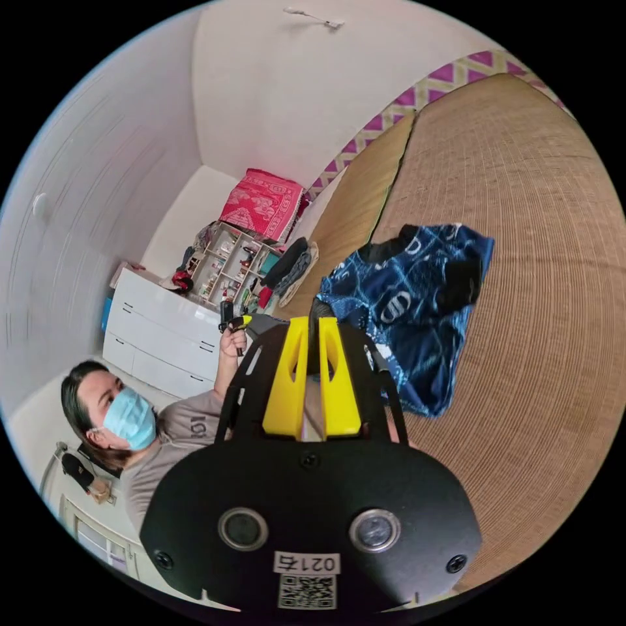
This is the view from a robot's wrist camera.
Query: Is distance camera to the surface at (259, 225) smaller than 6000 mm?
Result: yes
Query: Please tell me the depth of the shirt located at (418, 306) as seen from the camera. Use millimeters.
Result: 392
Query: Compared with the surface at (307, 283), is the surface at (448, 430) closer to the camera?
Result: yes
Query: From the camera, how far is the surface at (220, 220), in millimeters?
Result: 2693
